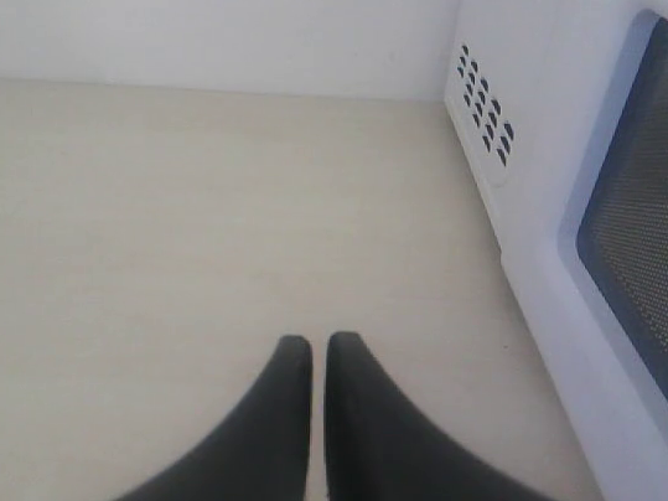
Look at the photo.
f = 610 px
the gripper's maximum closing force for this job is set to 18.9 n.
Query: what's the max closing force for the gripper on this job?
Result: it's set to 18.9 n.
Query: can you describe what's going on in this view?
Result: the camera looks down at a mostly empty, pale beige surface with a white wall along the back. two dark gripper fingers poke in from the bottom, and a white panel with oval holes and a dark mesh section stands on the right.
Query: The white wall at <201, 19> vs the surface at <575, 398>: is the first one farther from the camera?
Result: yep
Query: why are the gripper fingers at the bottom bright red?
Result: they aren't red, they're dark, almost black.
Query: Work out how far the surface at <549, 35> is from the camera's viewpoint. In mm, please. Roughly is fine.
Result: about 367 millimetres
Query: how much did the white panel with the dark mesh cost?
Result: i can't tell what it cost from a photo.
